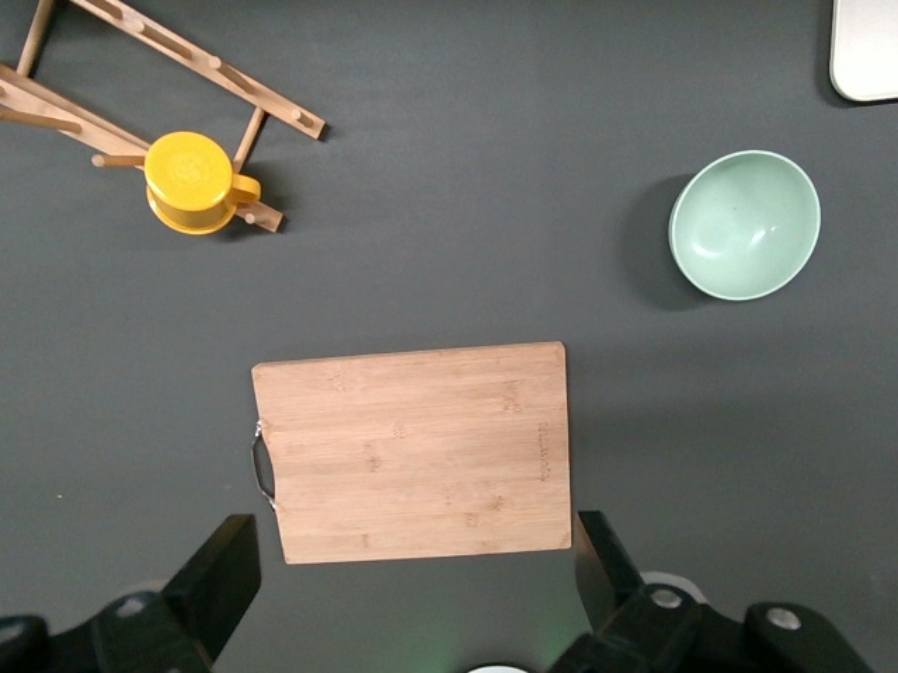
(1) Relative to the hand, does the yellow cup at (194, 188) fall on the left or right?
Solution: left
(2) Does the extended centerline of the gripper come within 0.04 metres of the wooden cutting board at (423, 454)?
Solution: No
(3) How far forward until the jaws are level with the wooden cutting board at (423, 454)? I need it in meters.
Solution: 0.421
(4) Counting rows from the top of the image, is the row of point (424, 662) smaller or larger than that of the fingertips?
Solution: Larger
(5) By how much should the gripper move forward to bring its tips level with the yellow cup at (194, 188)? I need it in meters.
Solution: 0.300
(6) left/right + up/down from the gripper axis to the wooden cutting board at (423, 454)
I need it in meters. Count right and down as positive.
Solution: (-0.023, 0.098)
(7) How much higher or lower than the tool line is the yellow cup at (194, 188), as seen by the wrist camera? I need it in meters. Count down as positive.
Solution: -0.164
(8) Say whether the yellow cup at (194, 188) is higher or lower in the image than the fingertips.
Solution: Higher
